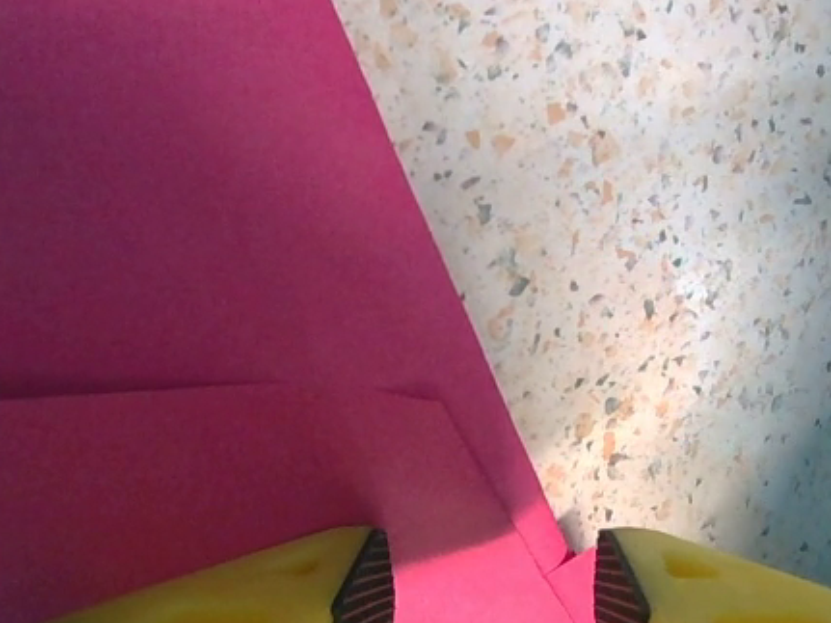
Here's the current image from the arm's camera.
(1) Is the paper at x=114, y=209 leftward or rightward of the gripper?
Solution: Left
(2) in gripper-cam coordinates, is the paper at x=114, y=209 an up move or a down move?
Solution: Up
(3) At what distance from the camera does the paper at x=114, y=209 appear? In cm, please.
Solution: 6.9 cm
